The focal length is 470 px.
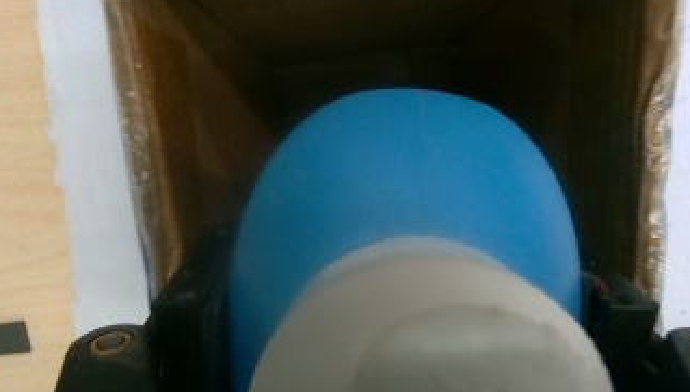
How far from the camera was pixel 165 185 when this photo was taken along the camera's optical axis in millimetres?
94

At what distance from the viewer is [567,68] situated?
0.375 ft

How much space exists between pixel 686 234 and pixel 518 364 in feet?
0.842

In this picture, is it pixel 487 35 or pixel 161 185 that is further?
pixel 487 35

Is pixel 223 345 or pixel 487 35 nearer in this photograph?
pixel 223 345

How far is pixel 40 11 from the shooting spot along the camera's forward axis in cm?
26.1

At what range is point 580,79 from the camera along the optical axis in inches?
4.26

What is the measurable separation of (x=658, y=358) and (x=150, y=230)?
8.7 centimetres

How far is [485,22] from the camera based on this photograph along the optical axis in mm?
184

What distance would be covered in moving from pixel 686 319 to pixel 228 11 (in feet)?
0.908

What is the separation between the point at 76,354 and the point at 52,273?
0.263 m

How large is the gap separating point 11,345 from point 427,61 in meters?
0.307

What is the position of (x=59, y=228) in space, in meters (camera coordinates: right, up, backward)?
(-0.174, -0.020, -0.280)

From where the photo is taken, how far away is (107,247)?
273 mm

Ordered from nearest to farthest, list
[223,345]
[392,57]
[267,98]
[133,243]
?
[223,345] < [267,98] < [392,57] < [133,243]

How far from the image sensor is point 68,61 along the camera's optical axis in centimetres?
26.2

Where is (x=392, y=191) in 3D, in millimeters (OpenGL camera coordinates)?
(7, 1, -70)

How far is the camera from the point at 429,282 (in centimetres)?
5.6

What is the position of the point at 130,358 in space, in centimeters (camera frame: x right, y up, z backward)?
(-3.0, -2.3, -6.4)

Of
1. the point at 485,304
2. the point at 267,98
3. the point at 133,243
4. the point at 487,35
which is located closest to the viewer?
the point at 485,304

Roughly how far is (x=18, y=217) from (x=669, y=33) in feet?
1.071

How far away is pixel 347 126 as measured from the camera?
0.077m

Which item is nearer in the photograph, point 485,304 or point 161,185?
point 485,304
